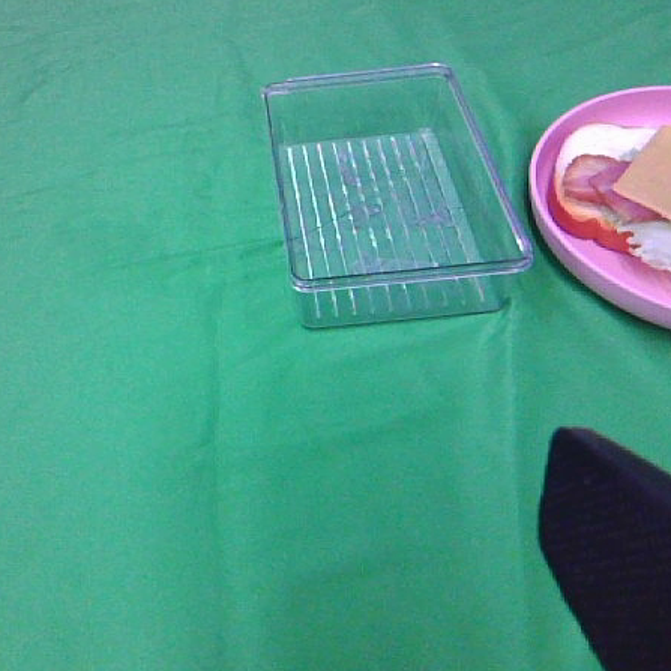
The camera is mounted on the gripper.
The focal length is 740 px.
<question>What is the depth gap between the gripper fingertips and the plate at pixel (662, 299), along the approach direction only in metres?</question>
<answer>0.295 meters</answer>
<question>Is it a move to the right to line the TCP up with the plate?</question>
<answer>yes</answer>
<question>Please say distance from gripper finger tip until the sandwich. Use metres.</question>
<answer>0.405 meters</answer>
